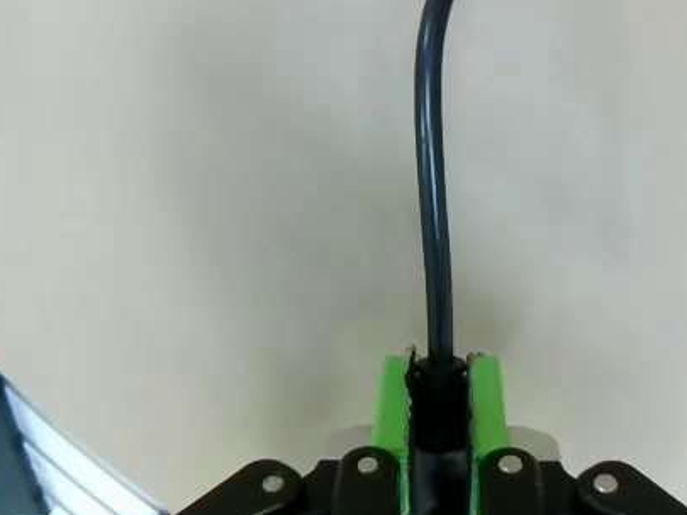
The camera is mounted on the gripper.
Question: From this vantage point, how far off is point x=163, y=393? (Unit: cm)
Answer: roughly 22.0 cm

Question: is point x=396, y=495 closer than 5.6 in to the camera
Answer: yep

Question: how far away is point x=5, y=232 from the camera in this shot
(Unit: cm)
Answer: roughly 21.6 cm

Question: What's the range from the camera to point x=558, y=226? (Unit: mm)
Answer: roughly 195 mm

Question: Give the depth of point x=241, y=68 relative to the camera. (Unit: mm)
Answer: roughly 196 mm

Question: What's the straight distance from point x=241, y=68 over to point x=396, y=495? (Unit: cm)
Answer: roughly 14.9 cm

